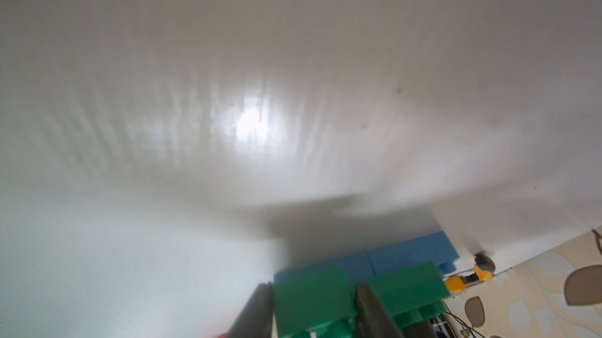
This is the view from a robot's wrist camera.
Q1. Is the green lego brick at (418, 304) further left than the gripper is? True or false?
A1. false

